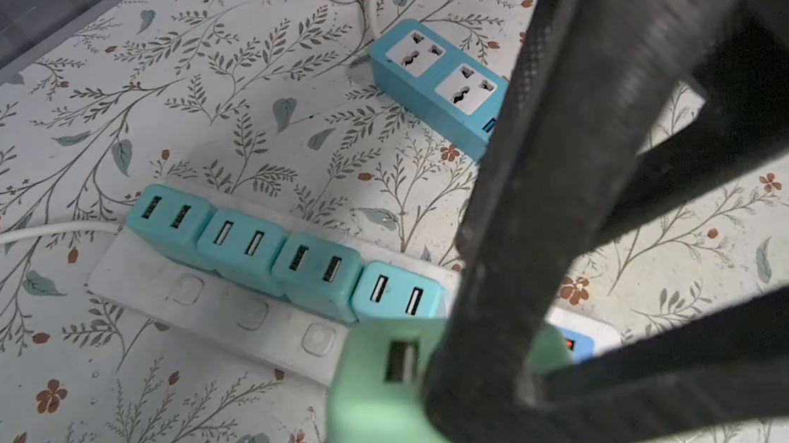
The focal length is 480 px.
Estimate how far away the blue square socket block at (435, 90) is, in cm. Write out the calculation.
Actual size: about 5.5 cm
Endpoints: (417, 115), (463, 53)
Size in pixels = sqrt((463 - 417)^2 + (115 - 53)^2) = 77 px
Depth = focal length * actual size / size in pixels = 480 * 5.5 / 77 = 34.3 cm
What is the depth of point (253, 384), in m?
0.280
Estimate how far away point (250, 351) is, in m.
0.260
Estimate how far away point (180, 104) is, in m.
0.377
